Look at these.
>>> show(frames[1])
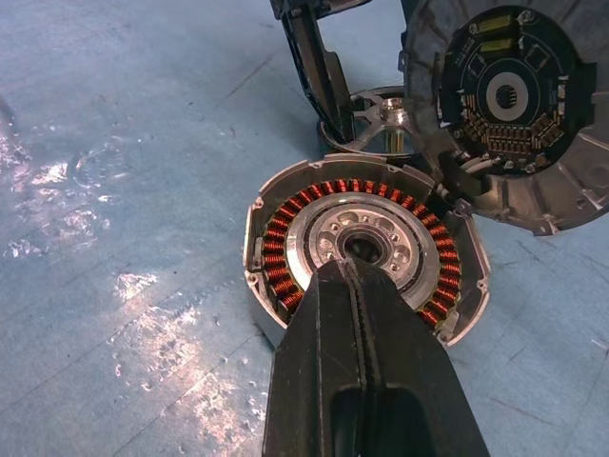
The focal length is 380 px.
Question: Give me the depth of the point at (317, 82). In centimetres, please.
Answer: 18.0 cm.

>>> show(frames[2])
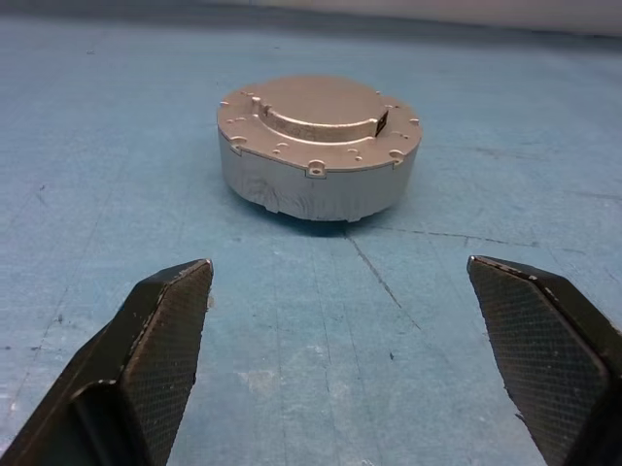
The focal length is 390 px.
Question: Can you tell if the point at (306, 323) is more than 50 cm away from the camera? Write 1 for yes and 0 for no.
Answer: 0

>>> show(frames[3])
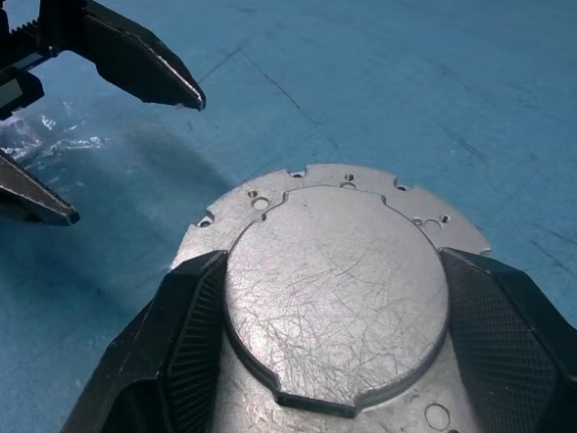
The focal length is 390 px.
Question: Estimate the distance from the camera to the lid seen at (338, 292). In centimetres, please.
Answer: 9.2 cm.

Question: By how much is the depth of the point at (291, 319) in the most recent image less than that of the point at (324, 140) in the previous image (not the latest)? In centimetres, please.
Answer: 12.0 cm.

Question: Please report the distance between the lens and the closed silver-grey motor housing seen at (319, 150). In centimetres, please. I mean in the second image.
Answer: 20.5 cm.

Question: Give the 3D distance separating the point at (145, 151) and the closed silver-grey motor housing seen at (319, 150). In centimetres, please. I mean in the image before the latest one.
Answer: 14.4 cm.

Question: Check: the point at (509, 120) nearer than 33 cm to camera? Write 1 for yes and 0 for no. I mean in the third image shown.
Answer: 1

